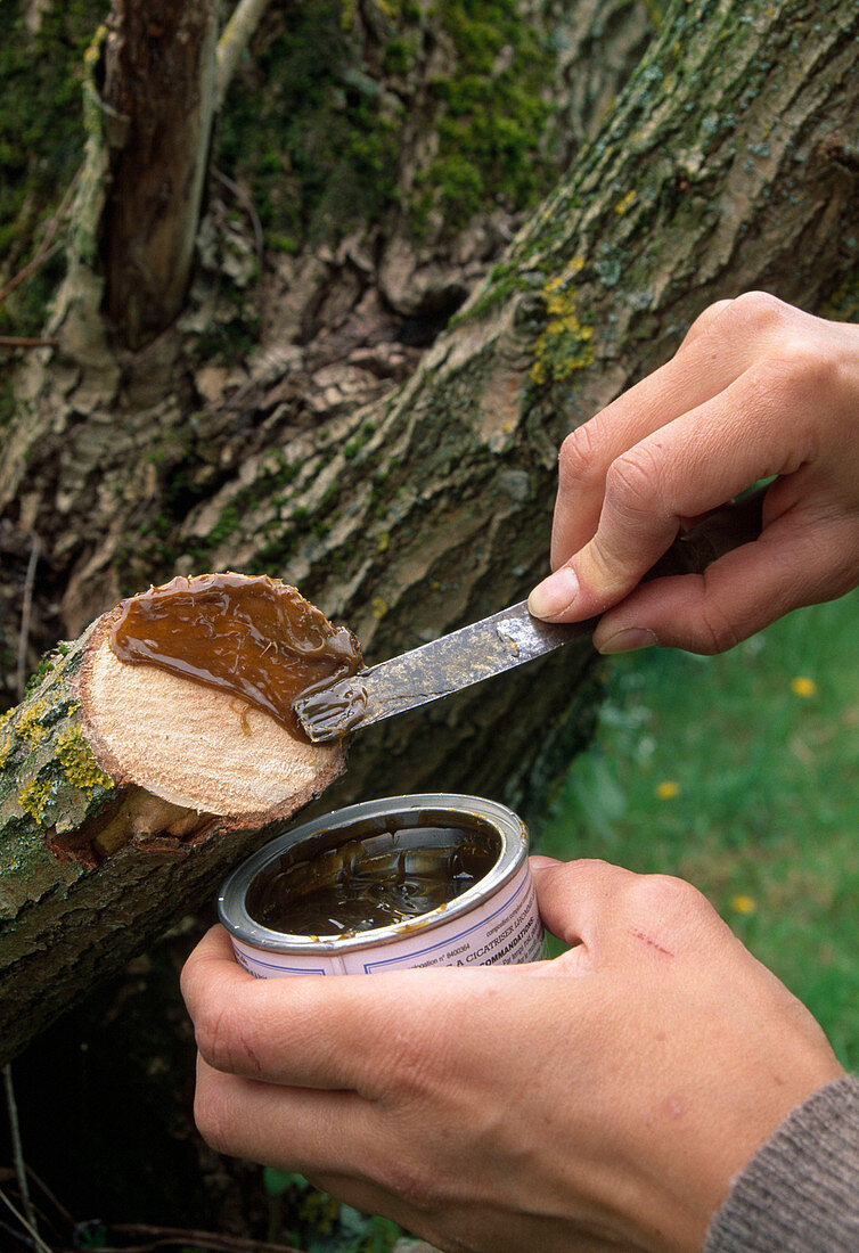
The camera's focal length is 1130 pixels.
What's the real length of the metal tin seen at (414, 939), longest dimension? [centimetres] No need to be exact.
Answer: 8 cm
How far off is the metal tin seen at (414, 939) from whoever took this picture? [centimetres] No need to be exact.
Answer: 28 cm
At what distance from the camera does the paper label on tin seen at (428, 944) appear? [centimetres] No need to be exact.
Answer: 28 cm
